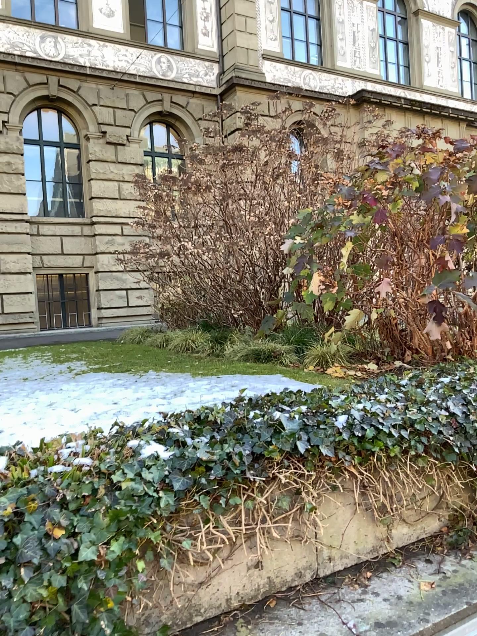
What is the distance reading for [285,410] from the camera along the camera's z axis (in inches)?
85.0

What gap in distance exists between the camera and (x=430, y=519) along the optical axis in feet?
7.45

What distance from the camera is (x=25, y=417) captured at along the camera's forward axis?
3.06 metres

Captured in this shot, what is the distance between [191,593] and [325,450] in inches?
26.4

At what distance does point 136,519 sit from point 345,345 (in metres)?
3.24

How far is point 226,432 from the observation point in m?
1.96

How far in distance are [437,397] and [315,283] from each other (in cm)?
161

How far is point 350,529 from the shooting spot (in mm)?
2062

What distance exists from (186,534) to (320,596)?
1.92 feet

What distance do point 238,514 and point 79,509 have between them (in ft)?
1.80

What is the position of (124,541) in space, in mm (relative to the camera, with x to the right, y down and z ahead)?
(-311, 632, 1445)

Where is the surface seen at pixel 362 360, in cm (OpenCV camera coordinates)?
(110, 43, 464)

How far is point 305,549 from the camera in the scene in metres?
1.94

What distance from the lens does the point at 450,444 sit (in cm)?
221

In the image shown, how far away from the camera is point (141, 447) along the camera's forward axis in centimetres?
183

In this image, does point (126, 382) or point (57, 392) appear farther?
point (126, 382)

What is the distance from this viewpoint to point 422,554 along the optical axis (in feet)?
6.91

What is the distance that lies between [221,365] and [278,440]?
288 cm

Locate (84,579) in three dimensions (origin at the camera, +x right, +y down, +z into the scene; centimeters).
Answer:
(-40, 69, 136)
